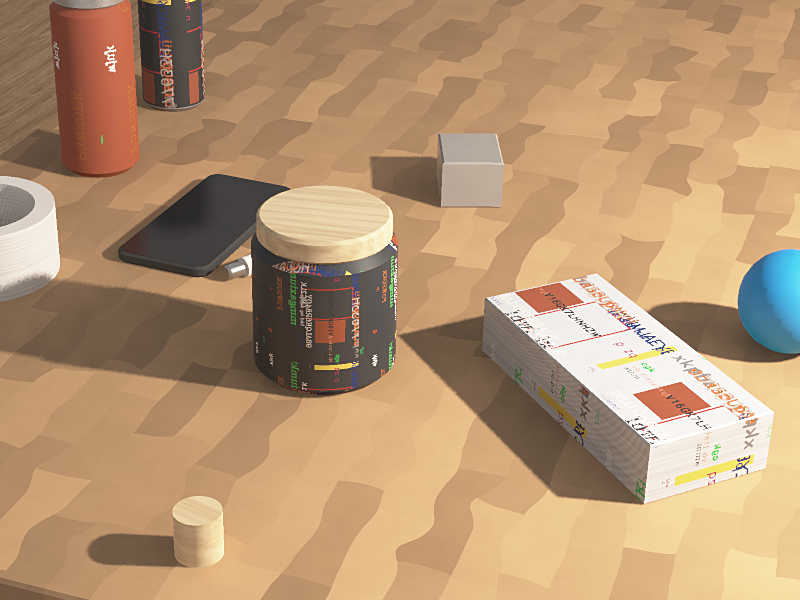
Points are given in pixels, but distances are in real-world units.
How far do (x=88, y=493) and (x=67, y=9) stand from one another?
450 millimetres

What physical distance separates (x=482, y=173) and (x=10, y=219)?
34.6 cm

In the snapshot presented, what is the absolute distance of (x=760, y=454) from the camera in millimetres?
935

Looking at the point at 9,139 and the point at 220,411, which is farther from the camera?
the point at 9,139

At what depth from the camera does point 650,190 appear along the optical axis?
4.196 feet

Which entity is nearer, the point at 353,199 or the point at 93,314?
the point at 353,199

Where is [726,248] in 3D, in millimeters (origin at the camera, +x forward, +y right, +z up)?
(1192, 237, 37)

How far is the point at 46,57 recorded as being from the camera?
12.043 ft

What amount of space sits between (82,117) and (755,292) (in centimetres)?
52.9

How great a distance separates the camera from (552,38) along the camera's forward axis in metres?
1.585

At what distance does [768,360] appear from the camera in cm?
105.2

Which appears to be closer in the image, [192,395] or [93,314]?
[192,395]

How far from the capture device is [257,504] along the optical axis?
2.959ft

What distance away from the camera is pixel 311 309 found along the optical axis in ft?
3.178

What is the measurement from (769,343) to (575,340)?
0.451ft

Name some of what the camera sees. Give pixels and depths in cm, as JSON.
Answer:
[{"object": "box", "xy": [626, 387], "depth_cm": 94.3}, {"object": "jar", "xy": [324, 289], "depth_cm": 96.2}]

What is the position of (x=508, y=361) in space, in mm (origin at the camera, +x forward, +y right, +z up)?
(1023, 68, -38)

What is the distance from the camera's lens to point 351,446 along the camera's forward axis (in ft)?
3.131
